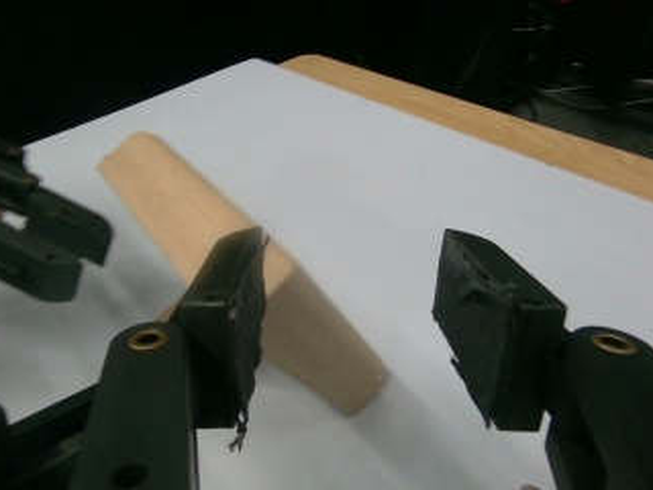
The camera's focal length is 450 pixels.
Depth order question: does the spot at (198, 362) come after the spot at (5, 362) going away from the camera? No.
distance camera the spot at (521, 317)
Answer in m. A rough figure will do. About 0.07 meters.
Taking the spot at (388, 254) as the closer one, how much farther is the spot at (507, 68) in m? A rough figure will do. About 1.31 meters.
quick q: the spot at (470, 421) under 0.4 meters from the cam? Yes.
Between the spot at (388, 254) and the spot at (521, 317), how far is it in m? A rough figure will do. About 0.23 meters.
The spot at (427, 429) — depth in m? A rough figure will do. About 0.21 meters.
